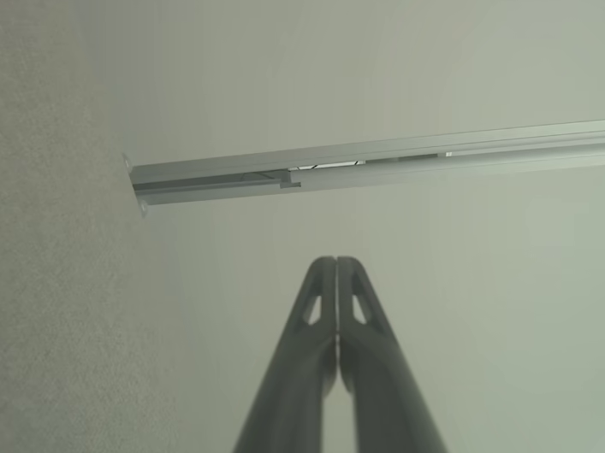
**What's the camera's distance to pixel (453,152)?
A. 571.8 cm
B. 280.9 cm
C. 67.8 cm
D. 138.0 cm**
C. 67.8 cm

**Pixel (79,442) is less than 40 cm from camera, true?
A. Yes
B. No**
A. Yes

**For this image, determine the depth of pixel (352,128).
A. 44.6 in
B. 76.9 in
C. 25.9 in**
C. 25.9 in

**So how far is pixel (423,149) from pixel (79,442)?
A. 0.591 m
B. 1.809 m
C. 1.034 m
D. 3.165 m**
A. 0.591 m

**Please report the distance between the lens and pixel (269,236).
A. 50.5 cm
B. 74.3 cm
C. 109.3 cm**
B. 74.3 cm

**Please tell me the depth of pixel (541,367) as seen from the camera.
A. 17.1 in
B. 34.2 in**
B. 34.2 in

